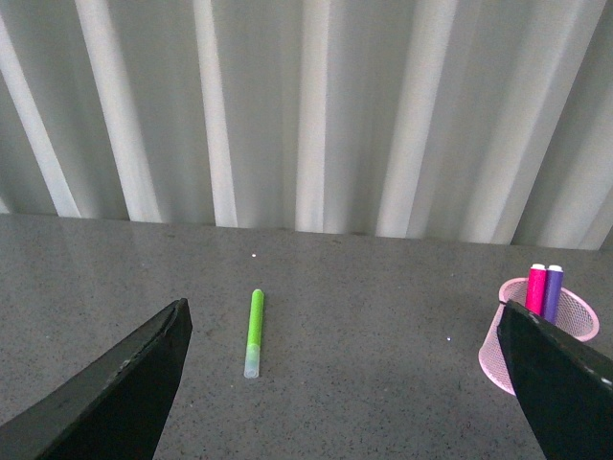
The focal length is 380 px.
Operator: Which way to the green marker located at <254, 337> from the tool tip, left or right?
Robot: Left
Operator: Which way to the pink pen located at <534, 292> from the tool tip, left or right?
Robot: Right
Operator: Camera frame question: should the TCP go up or down to point at the green marker located at <254, 337>?
Robot: Down
Operator: How far should I advance the hand so its fingertips are level with the pink pen located at <534, 292>?
Robot: 21.2 cm
